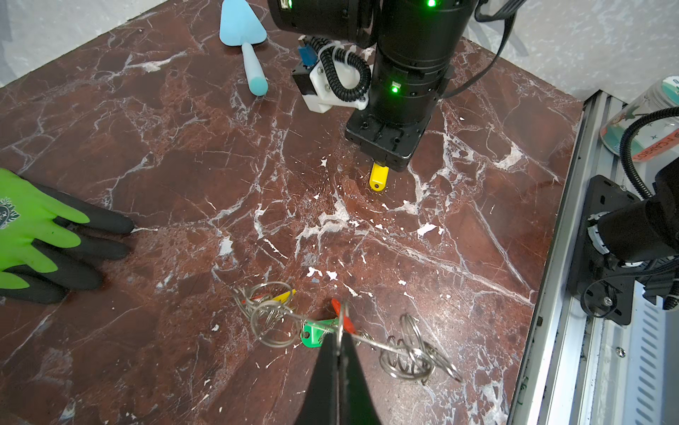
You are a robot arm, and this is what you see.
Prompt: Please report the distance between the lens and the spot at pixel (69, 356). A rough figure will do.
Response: 9 in

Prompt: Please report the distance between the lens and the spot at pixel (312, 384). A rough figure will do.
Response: 3 in

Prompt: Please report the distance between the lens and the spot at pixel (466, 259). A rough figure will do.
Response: 12 in

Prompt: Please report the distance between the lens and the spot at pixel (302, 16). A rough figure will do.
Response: 6 in

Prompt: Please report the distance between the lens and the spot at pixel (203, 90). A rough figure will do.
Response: 14 in

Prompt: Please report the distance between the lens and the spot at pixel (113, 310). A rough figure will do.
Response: 9 in

